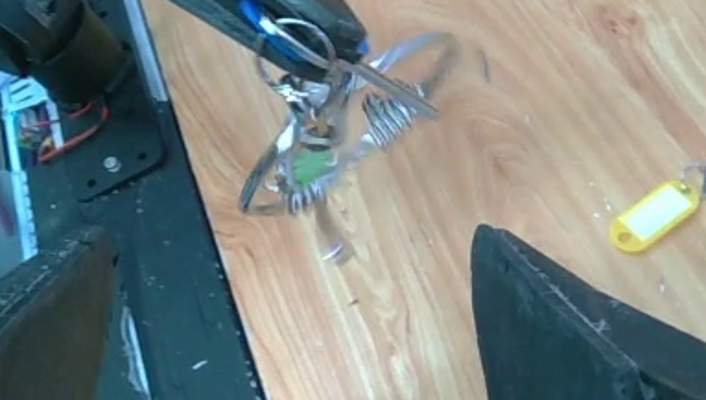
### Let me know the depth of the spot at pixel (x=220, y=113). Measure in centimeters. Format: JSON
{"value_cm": 52.7}

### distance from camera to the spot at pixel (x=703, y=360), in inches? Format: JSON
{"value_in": 3.5}

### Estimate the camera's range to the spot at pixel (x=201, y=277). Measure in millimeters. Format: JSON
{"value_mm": 479}

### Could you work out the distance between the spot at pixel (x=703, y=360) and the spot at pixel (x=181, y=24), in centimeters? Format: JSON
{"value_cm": 52.9}

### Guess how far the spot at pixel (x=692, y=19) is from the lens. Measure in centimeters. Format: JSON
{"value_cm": 45.5}

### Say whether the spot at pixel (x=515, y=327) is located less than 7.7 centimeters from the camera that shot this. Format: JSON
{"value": false}

